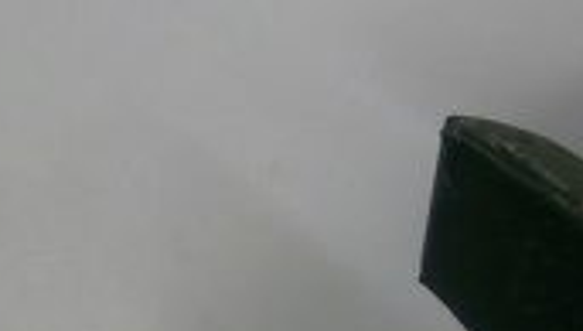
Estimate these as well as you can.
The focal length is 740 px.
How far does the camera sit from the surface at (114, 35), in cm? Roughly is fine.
It's roughly 23 cm from the lens.
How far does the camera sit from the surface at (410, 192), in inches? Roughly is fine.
It's roughly 7 in from the lens.
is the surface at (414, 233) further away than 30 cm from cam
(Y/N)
N
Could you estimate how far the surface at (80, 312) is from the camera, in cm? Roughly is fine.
Approximately 17 cm.
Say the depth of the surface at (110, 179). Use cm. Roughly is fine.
Around 20 cm.
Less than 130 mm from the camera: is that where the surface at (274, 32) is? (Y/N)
N
